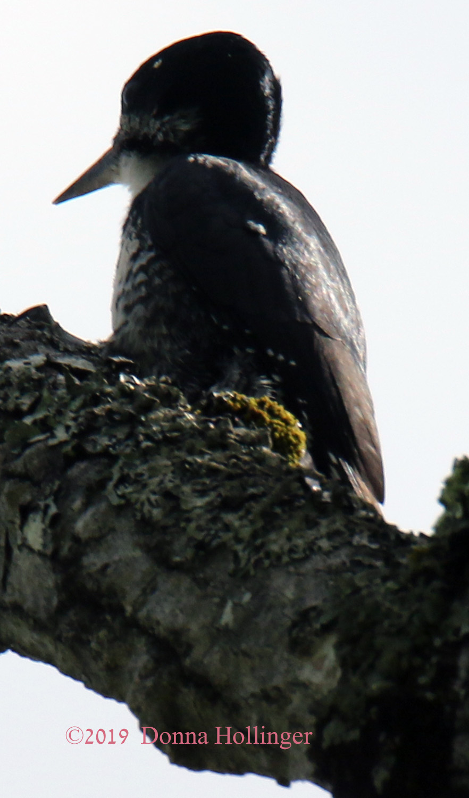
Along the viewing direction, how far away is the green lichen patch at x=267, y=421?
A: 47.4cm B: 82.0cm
A: 47.4cm
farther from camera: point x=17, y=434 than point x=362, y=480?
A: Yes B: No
B: No
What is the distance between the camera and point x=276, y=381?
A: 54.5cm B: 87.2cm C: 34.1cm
A: 54.5cm
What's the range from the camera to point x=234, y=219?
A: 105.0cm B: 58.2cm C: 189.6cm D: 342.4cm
B: 58.2cm
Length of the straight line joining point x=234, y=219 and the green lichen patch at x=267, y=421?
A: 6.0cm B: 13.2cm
B: 13.2cm
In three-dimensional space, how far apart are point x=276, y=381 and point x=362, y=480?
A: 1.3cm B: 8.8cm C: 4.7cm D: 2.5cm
C: 4.7cm
